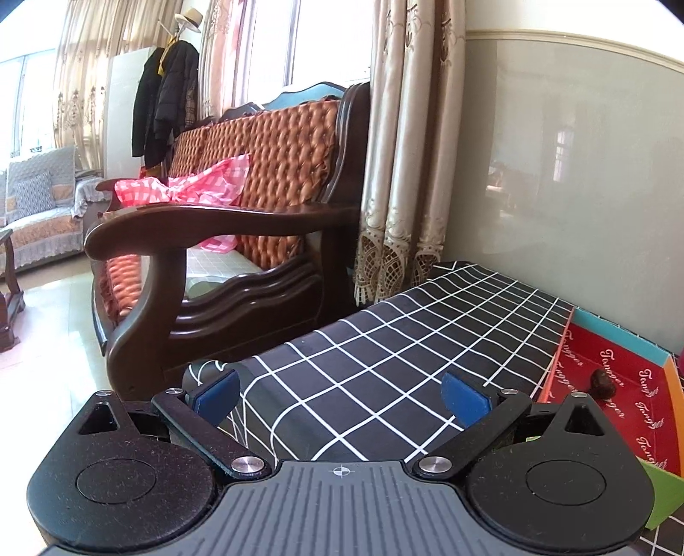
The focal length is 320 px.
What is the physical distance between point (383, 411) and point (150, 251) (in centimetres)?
41.7

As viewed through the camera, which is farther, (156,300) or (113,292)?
(113,292)

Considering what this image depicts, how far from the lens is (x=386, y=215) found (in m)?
0.610

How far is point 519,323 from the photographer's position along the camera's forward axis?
0.396 m

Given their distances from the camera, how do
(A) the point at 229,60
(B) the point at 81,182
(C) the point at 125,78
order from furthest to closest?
(C) the point at 125,78 > (B) the point at 81,182 > (A) the point at 229,60

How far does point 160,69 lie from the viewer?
4.634 feet

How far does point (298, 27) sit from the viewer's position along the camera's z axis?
98.3 centimetres

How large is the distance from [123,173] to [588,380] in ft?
9.503

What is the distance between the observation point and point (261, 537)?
40 mm

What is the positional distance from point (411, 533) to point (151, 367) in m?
0.595

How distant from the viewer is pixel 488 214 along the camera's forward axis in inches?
23.67

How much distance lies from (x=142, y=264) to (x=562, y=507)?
0.879 m

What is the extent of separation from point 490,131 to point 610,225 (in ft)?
1.011

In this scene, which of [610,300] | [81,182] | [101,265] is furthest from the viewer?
[81,182]

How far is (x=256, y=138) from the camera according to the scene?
930 millimetres

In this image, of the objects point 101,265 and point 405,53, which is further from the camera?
point 101,265

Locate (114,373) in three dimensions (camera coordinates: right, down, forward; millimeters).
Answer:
(-411, 142, 459)

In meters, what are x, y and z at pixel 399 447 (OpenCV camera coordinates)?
(0.041, 0.108, 0.207)

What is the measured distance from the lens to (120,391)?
473mm

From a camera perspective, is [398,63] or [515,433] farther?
[398,63]

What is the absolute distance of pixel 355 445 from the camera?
20.7 centimetres

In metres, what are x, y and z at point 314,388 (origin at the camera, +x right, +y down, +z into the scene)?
(-0.023, 0.078, 0.259)

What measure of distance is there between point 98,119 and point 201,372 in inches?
124.14
